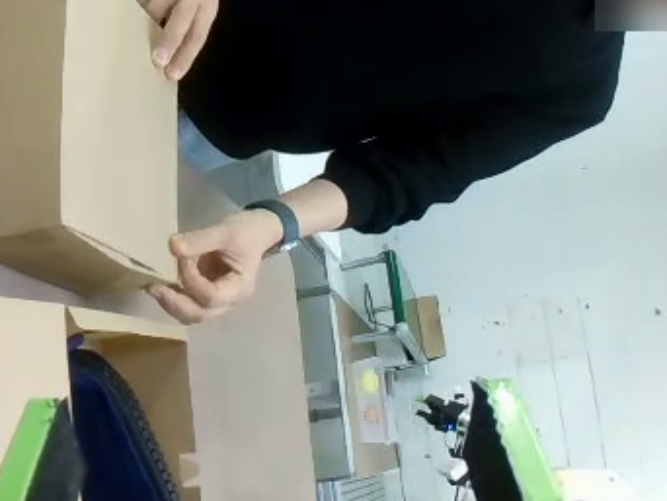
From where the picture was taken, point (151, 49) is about 0.57 m away.
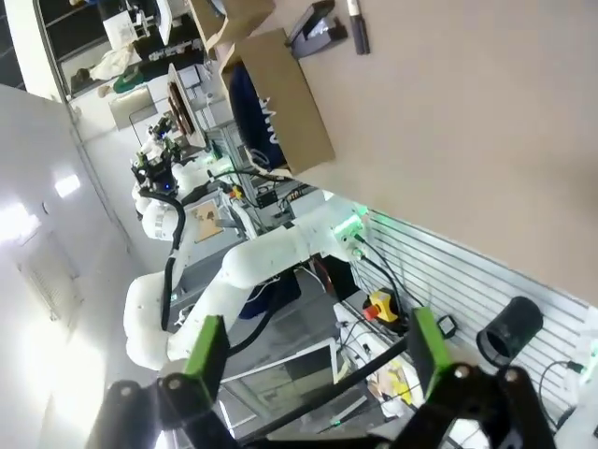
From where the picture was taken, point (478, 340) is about 0.49 m away.
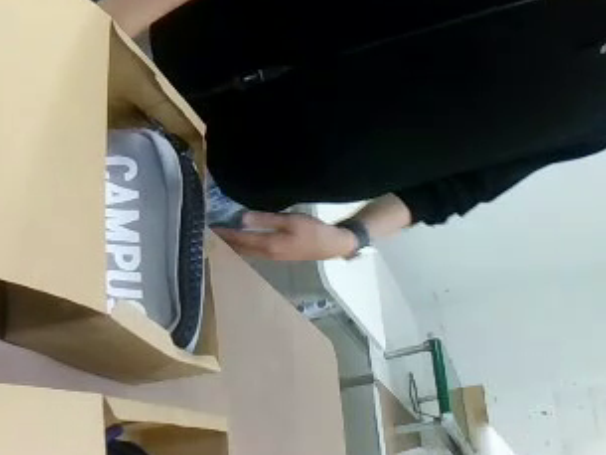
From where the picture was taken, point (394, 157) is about 0.85 m away.
